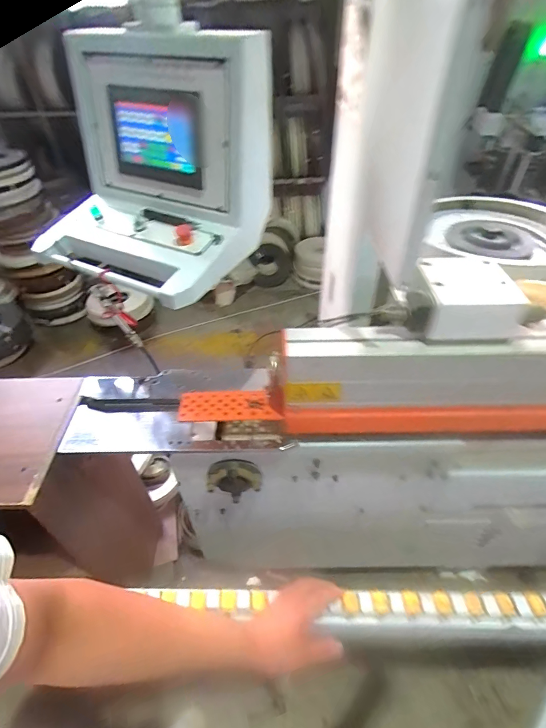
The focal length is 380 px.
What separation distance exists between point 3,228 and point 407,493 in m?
2.48

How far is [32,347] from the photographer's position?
8.185ft

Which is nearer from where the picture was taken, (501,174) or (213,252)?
(213,252)

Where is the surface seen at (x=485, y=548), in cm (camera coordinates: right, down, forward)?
(70.9, 61.6, 126.7)

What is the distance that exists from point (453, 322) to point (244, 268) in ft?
7.33

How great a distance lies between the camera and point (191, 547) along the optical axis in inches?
60.88

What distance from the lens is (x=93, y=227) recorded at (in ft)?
3.29

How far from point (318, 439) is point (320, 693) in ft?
2.86

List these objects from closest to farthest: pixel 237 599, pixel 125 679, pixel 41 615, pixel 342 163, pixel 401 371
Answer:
1. pixel 41 615
2. pixel 125 679
3. pixel 237 599
4. pixel 401 371
5. pixel 342 163

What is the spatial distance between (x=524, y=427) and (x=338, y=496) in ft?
1.52

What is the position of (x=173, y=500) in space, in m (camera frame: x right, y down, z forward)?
(-0.427, 0.589, 1.637)

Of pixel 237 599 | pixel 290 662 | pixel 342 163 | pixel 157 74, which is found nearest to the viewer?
pixel 290 662

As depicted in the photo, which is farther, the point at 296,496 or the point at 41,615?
the point at 296,496

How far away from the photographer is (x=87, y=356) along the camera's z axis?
250.3cm

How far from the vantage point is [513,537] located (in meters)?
1.20

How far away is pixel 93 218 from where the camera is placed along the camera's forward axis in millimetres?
1001

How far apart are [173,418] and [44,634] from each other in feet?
1.76

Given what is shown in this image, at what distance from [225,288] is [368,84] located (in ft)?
7.21

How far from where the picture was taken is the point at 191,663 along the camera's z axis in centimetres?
45.9

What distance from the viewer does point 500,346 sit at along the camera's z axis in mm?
687

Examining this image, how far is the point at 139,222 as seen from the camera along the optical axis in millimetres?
953

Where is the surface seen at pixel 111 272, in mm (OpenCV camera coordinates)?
(-374, -211, 881)

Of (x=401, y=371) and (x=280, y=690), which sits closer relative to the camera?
(x=401, y=371)
